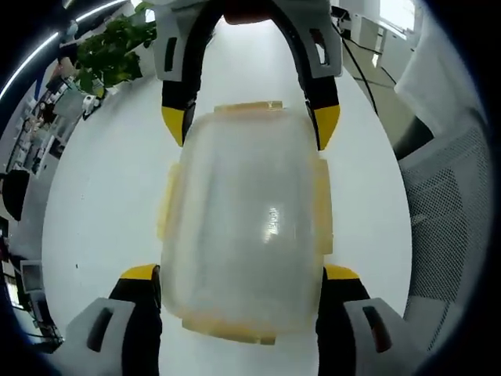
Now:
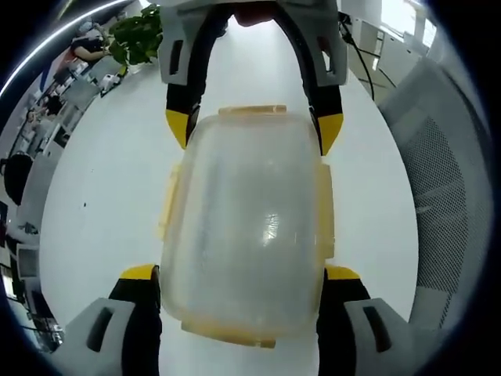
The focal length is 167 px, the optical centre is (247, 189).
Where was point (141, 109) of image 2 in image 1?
[111, 158]
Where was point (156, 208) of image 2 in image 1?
hidden
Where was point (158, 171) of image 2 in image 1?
[134, 262]
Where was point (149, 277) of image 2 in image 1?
on the gripper
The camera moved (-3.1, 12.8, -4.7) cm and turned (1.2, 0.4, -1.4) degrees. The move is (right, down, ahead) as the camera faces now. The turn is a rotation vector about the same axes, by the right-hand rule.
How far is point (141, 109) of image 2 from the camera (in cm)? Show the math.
Match in image 1: (111, 158)
Lens distortion: too large to triangulate
Estimated depth ≈ 30.9 cm
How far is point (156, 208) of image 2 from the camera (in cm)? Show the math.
Match in image 1: hidden, so can't triangulate
Estimated depth ≈ 19.7 cm
